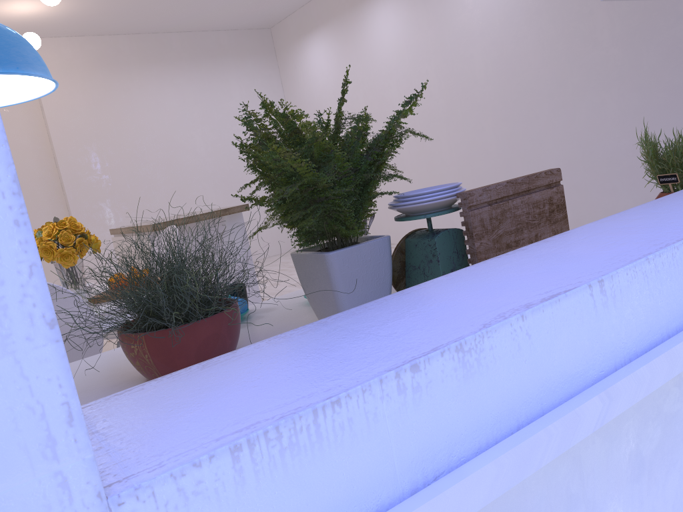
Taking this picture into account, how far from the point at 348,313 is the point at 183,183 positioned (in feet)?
22.8

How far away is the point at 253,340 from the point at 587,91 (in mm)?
3959

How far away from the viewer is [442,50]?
5453 millimetres

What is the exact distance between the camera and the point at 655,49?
12.9 ft

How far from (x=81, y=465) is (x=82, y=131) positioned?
6991 mm

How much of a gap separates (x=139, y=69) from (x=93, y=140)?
3.32 feet

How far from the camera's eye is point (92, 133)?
660 cm

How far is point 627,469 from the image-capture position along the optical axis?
92cm

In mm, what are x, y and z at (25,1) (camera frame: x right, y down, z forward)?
(-2800, -2256, 5245)

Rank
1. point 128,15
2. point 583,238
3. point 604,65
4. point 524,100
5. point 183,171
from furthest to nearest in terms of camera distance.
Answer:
point 183,171 > point 128,15 > point 524,100 > point 604,65 > point 583,238

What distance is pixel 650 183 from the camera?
4.17 metres

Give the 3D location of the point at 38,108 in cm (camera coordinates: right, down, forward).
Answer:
(-329, -161, 643)

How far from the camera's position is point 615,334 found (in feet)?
1.77

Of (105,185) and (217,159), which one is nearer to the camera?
(105,185)

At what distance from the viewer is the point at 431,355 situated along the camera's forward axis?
16.4 inches

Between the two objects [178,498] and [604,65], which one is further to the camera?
[604,65]

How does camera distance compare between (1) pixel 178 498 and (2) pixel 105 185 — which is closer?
(1) pixel 178 498

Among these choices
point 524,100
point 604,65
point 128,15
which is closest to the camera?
point 604,65

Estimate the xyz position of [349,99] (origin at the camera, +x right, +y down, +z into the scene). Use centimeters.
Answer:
(9, -180, 678)

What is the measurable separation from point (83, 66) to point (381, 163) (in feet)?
21.0

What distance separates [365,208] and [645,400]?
593 millimetres

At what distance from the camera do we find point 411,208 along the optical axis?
1.16m

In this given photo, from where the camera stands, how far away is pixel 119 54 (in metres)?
6.75
